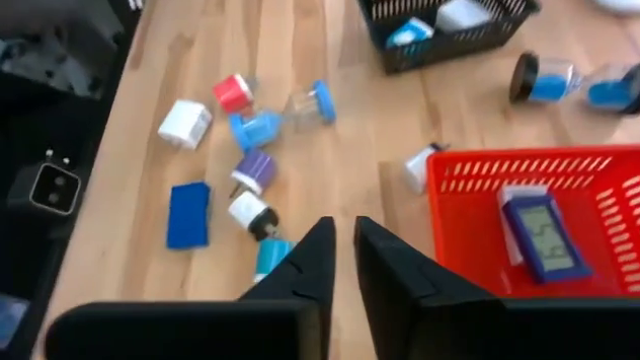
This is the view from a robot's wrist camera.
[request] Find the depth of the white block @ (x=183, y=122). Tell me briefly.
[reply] Somewhere near 34.4 cm.
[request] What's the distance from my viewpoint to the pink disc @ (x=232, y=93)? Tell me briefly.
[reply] Roughly 35.3 cm from the viewpoint.
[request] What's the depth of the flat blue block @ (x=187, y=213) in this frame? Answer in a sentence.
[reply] I'd estimate 30.9 cm.
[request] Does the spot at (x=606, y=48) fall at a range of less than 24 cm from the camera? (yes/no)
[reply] no
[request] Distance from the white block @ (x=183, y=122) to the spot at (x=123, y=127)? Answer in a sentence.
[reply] That's roughly 10.4 cm.
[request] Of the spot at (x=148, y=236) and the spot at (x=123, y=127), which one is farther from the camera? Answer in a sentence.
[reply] It's the spot at (x=123, y=127).
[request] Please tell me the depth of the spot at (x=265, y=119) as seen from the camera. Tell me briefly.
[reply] Roughly 32.3 cm from the viewpoint.
